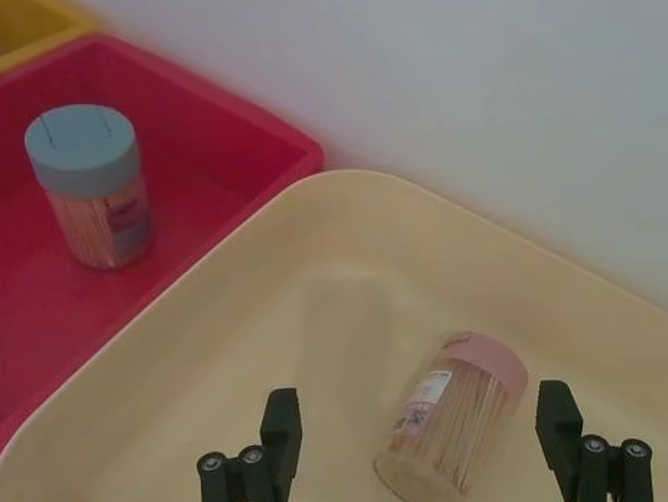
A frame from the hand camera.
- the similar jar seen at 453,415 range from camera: 263 mm
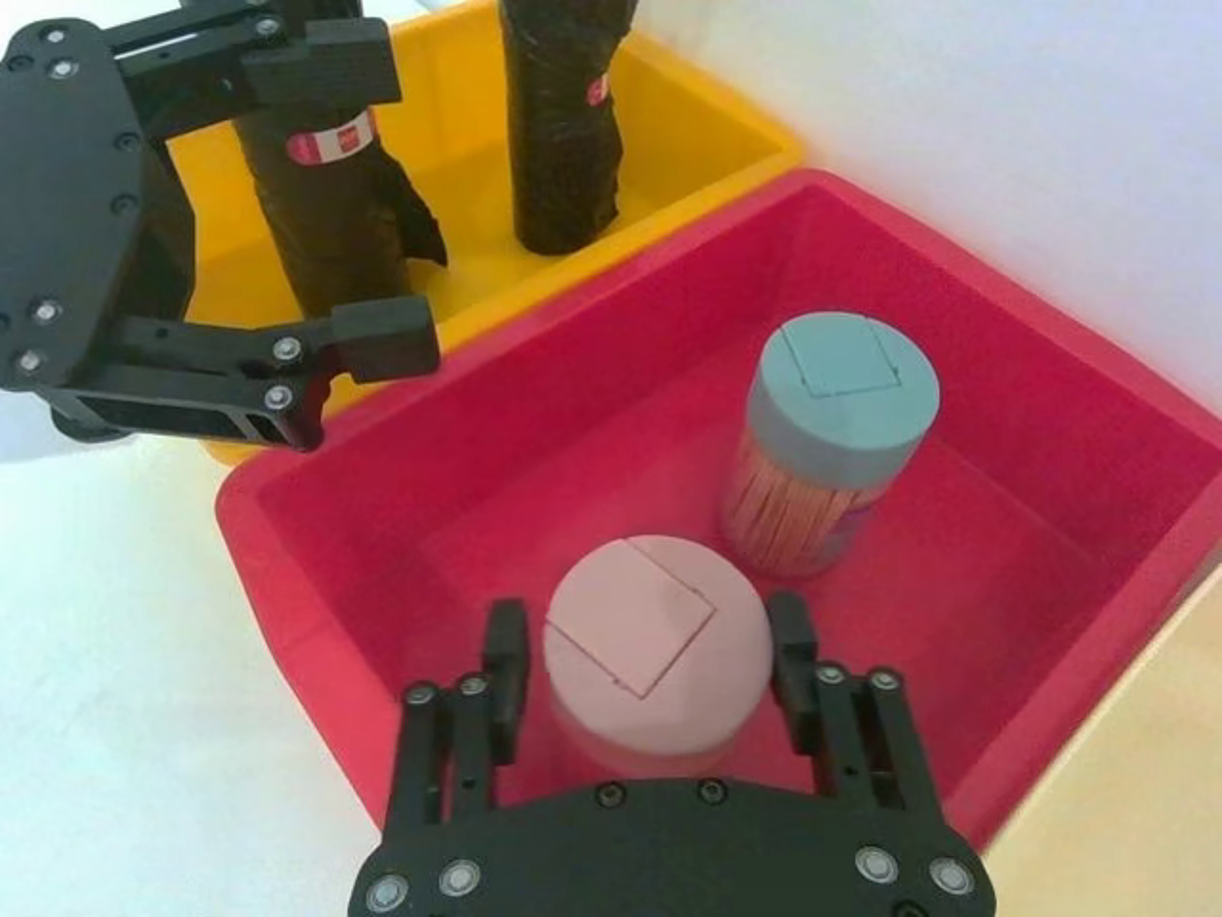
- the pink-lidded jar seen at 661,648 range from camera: 142 mm
